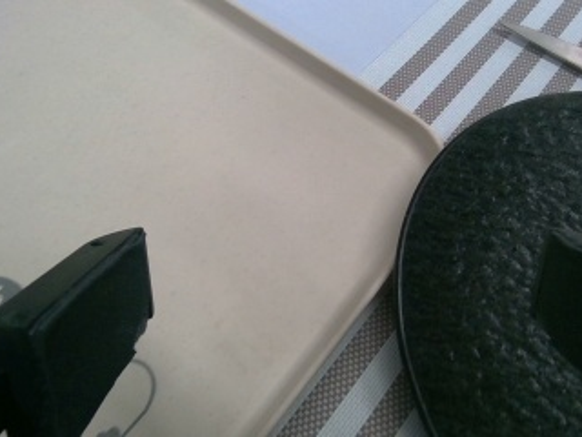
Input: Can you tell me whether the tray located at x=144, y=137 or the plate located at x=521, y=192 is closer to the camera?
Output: The plate.
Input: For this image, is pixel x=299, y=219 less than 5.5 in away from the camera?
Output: No.
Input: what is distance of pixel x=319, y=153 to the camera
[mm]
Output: Around 198 mm.
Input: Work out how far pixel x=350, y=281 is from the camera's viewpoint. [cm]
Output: Around 17.2 cm.
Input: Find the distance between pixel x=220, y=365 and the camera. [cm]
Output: Around 16.1 cm.
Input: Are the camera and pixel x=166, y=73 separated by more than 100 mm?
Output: Yes.
